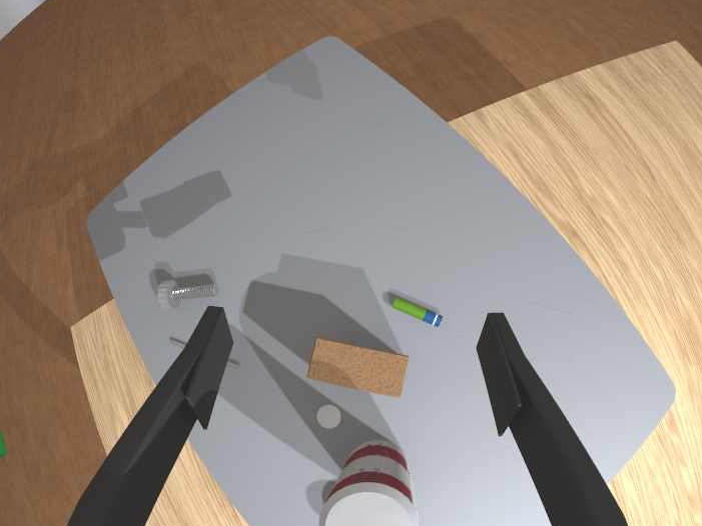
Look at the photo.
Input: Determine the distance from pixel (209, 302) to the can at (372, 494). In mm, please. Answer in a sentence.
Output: As the crow flies, pixel (209, 302) to the can at (372, 494) is 246 mm.
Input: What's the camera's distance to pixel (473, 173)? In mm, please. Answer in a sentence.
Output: The range from the camera to pixel (473, 173) is 354 mm.
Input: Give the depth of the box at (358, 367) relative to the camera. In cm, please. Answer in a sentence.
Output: In camera coordinates, the box at (358, 367) has a depth of 24.4 cm.
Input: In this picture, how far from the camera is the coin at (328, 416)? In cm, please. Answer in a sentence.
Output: Along the camera's viewing axis, the coin at (328, 416) is 30.1 cm out.
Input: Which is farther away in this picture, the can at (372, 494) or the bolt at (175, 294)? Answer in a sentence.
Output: Of the can at (372, 494) and the bolt at (175, 294), the more distant from the viewpoint is the bolt.
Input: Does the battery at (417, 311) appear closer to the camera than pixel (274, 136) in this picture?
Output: Yes
